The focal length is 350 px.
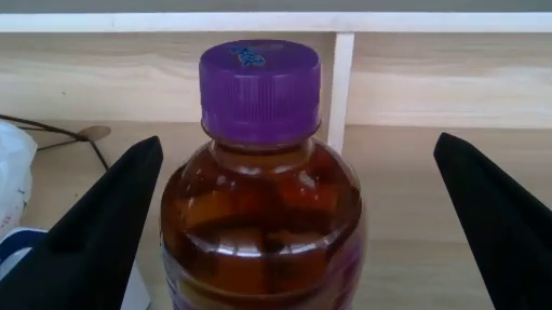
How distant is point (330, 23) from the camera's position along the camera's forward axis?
1.176 feet

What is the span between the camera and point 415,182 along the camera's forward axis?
0.41 metres

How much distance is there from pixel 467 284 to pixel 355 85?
0.28m

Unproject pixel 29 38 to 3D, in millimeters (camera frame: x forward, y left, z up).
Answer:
(494, 345, 163)

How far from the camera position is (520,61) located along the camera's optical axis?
1.475 ft

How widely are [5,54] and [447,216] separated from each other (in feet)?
2.04

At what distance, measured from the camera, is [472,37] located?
1.431 feet

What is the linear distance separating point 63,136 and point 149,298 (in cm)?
33.8

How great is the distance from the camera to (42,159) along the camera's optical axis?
455 millimetres

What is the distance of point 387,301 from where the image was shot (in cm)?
28.6

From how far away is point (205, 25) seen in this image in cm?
37.2

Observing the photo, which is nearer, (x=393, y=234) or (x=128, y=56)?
(x=393, y=234)

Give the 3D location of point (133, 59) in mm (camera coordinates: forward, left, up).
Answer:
(500, 201, 134)

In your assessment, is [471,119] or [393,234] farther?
[471,119]

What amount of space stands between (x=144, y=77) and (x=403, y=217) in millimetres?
397

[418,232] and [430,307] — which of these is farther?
[418,232]

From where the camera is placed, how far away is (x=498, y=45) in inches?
17.33

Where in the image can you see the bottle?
(259, 215)
